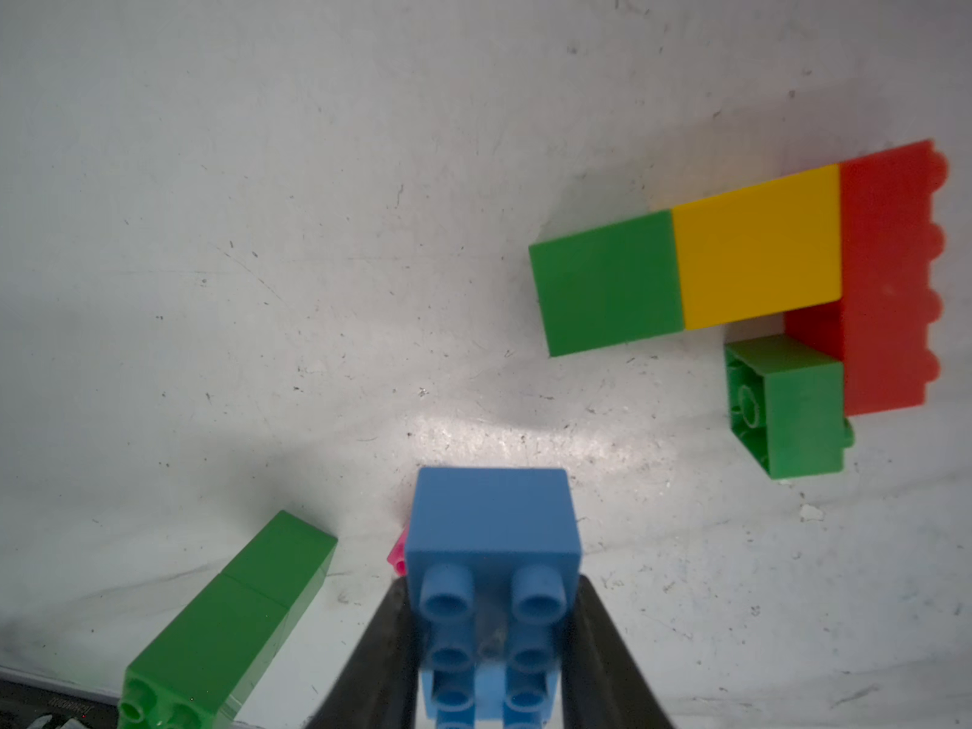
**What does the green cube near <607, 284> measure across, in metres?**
~0.038 metres

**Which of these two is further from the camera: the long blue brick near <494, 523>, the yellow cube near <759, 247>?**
the yellow cube

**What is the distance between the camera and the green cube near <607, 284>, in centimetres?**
~11.5 centimetres

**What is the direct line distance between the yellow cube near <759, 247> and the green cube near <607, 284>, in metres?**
~0.039 metres

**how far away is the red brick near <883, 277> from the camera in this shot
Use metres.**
~0.104 metres

